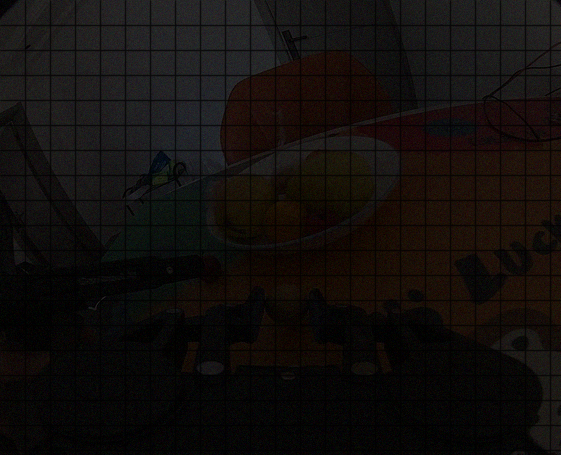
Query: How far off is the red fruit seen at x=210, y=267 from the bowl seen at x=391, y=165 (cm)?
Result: Approximately 19.3 centimetres.
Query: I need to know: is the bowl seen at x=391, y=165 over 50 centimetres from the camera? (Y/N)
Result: N.
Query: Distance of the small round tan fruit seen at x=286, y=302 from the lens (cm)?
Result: Roughly 12.3 centimetres.
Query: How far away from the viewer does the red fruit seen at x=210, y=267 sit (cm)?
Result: Depth: 23.5 centimetres.
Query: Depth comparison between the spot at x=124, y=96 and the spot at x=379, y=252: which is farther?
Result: The spot at x=124, y=96 sits farther back.
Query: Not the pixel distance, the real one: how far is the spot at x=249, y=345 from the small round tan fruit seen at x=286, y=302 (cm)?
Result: About 7.1 centimetres.
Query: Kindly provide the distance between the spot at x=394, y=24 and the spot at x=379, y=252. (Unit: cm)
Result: approx 193.1 centimetres
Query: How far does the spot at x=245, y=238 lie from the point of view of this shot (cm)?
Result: It's 22.8 centimetres away.
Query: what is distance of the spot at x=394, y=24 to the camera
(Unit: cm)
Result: Close to 127.8 centimetres.
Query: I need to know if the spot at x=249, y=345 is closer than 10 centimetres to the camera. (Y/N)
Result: N.
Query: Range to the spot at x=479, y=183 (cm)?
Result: Maybe 21.1 centimetres.
